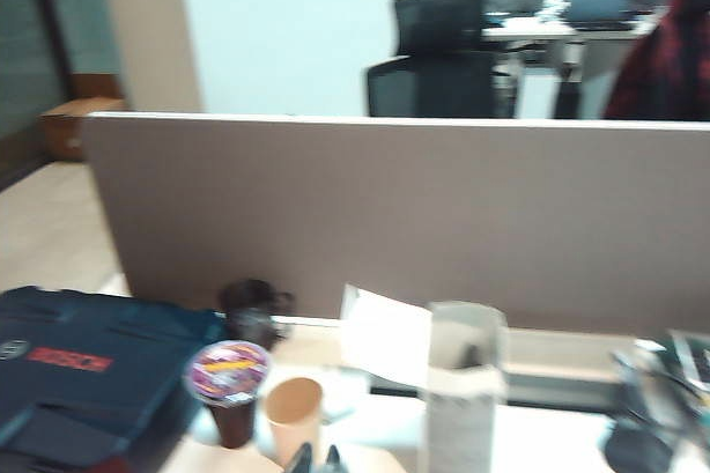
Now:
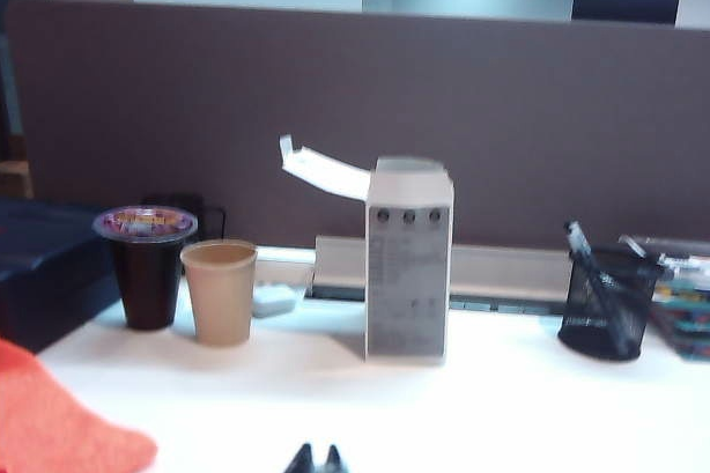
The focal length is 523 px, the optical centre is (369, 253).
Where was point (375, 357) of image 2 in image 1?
out of view
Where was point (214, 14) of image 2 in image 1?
[267, 133]
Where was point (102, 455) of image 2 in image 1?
out of view
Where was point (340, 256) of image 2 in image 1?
hidden
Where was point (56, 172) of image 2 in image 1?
[138, 263]
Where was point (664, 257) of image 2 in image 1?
[709, 356]
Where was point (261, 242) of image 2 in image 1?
[323, 314]
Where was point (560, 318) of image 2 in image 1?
[603, 419]
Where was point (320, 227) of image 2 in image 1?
hidden
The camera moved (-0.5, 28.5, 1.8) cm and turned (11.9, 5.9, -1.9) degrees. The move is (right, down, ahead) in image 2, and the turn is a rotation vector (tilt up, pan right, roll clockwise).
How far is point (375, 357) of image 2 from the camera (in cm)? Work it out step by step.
Same point in image 1: out of view, so can't triangulate
Estimated depth ≈ 51.9 cm
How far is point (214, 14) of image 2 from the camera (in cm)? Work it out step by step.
Same point in image 1: (267, 133)
Lens distortion: small
Without the rotation = (267, 133) rotated by (-11.9, -5.9, 1.9) degrees = (215, 238)
Parallax in y = 238 − 14 = 224 px
Pixels from centre = 238 − 253 = -15 px
Depth = (focal length × move down − pixels from centre × move ahead) / parallax = (523 × 28.5 − (-15) × 1.8) / 224 = (14905.5 − (-27)) / 224 = 14932.5 / 224 = 66.7 cm
